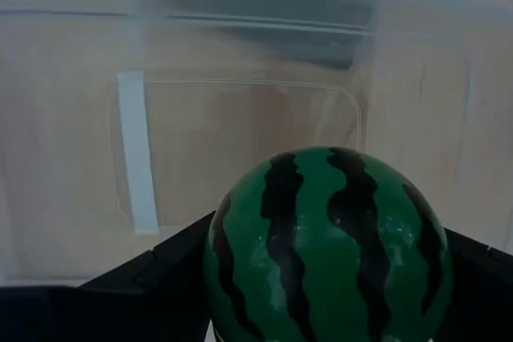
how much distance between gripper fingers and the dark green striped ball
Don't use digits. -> fifty millimetres
